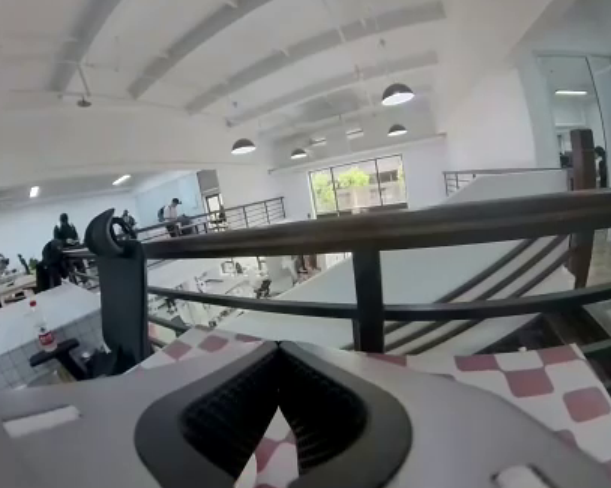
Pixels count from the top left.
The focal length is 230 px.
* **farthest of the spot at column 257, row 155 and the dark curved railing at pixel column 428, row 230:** spot at column 257, row 155
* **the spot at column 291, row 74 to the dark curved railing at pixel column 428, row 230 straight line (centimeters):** 482.5
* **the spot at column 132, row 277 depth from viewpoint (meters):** 0.600
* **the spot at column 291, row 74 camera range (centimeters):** 384.8
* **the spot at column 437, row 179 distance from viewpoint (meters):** 5.027
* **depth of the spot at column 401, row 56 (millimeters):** 3596
